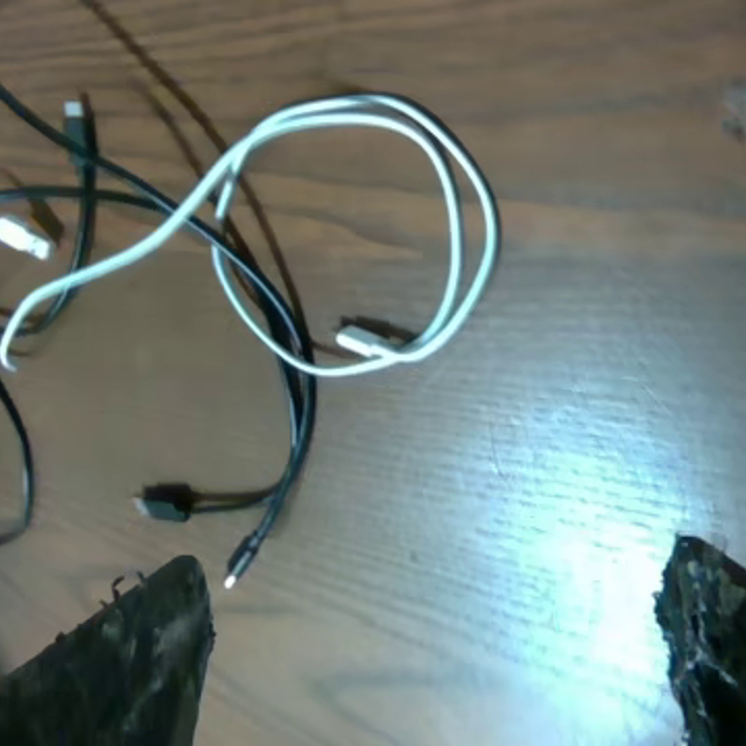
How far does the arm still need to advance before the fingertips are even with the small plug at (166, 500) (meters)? Approximately 0.223 m.
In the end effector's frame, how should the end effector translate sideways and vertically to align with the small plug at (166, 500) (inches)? The gripper should go 5.3 in to the left and 5.5 in down.
